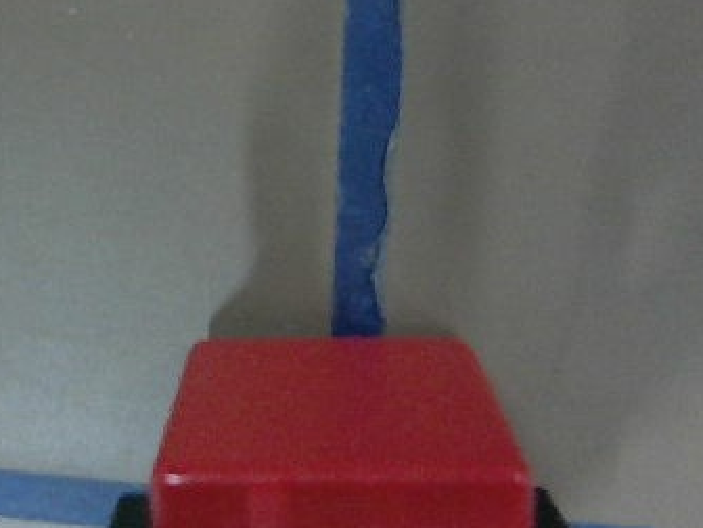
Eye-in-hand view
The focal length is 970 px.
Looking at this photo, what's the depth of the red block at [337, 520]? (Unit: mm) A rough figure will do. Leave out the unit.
130
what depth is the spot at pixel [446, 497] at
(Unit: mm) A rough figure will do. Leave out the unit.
131
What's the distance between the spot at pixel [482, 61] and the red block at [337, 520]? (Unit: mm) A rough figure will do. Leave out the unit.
77
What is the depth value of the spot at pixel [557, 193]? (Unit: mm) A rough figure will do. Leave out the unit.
165
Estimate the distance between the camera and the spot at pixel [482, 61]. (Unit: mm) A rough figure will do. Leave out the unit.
160
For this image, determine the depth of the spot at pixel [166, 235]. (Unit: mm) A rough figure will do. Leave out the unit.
171
